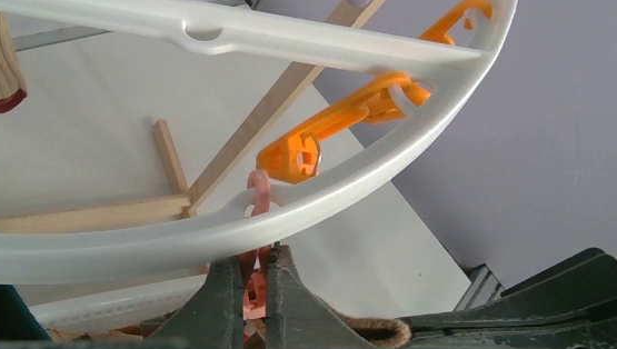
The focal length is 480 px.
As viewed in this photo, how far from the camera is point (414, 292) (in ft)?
2.705

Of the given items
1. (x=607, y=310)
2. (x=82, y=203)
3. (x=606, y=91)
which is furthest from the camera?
(x=606, y=91)

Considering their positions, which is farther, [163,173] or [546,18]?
[546,18]

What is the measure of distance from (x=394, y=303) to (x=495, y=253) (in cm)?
27.7

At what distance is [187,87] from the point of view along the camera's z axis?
2.545 feet

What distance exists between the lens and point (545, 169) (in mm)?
830

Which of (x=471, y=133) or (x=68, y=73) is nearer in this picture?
(x=68, y=73)

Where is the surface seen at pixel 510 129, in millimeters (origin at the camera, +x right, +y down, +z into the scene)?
(336, -74, 837)

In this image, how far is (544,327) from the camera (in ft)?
0.670

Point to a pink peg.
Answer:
[261,193]

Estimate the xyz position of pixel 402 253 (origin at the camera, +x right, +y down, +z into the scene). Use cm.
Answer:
(16.5, 14.1, 85.8)

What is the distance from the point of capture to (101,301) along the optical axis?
1.414 feet

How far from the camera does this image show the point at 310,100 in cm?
93.9

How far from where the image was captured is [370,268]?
795mm

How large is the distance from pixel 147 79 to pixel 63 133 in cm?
17.4

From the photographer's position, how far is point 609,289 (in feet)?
0.703

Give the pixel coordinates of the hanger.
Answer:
(123, 248)

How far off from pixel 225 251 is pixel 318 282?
0.616 meters

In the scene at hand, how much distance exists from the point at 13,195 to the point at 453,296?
72.4 cm
